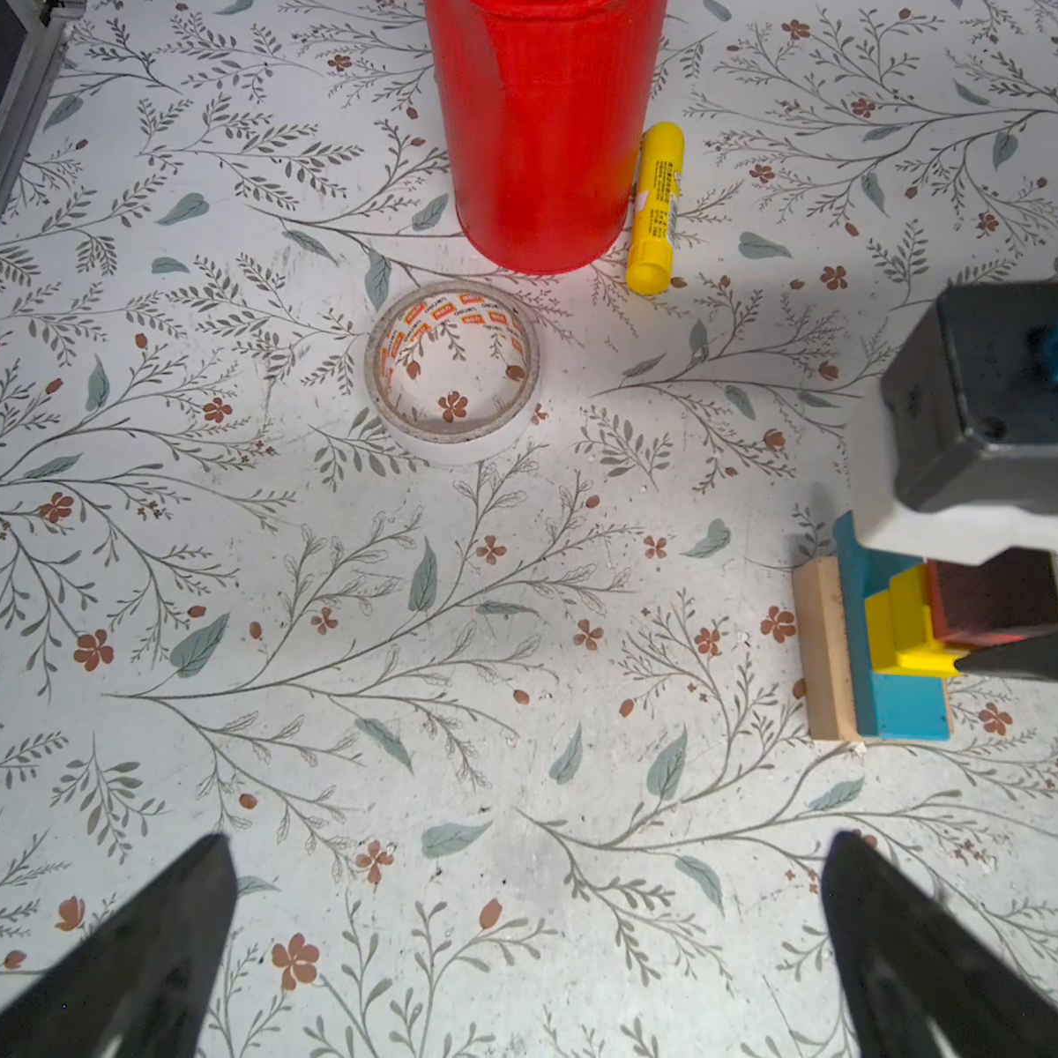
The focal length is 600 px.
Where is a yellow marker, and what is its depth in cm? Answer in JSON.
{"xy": [664, 141], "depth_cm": 34.9}
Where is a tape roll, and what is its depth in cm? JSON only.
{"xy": [452, 368], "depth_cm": 33.3}
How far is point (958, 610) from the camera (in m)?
0.194
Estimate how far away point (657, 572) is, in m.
0.299
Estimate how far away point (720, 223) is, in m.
0.363
